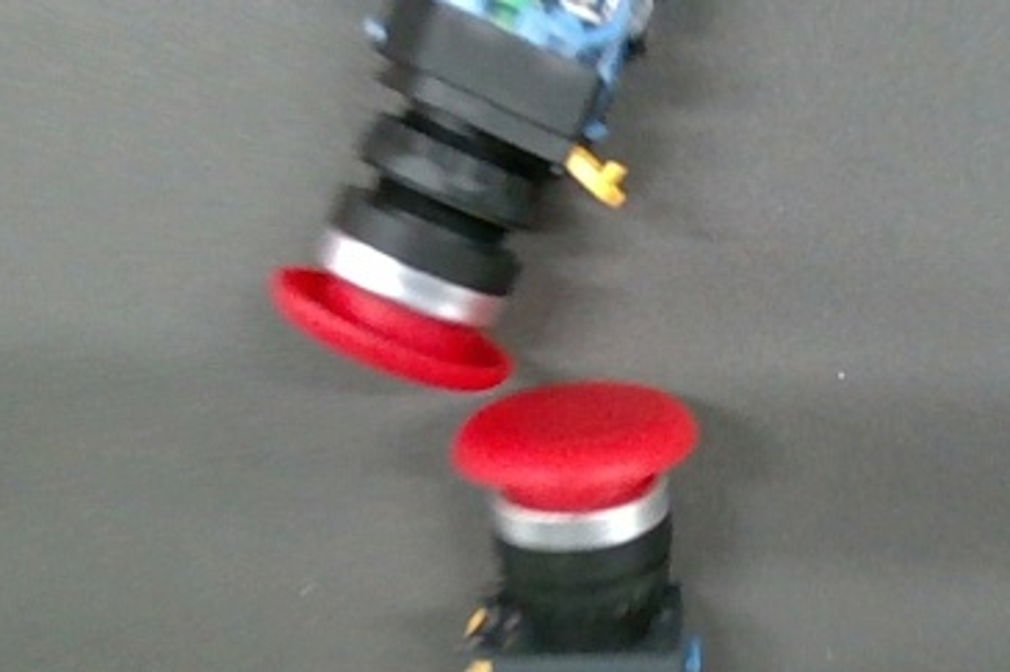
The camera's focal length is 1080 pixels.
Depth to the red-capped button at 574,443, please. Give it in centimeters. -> About 16.8 centimeters.
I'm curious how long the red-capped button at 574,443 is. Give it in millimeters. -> Maybe 38 millimeters.
